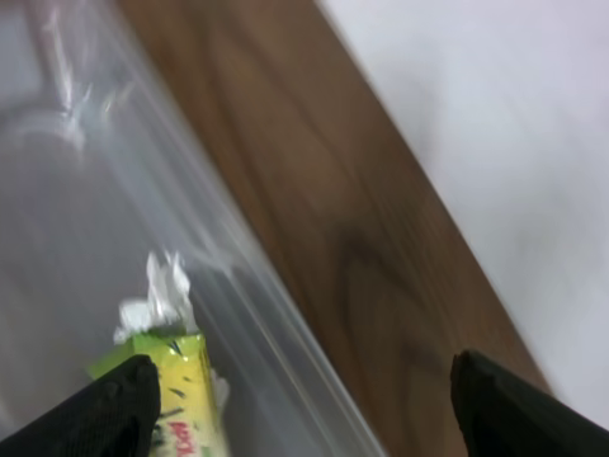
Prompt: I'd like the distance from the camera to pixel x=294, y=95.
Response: 29.8 cm

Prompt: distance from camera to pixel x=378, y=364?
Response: 26.9 cm

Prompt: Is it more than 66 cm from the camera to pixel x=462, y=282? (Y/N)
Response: N

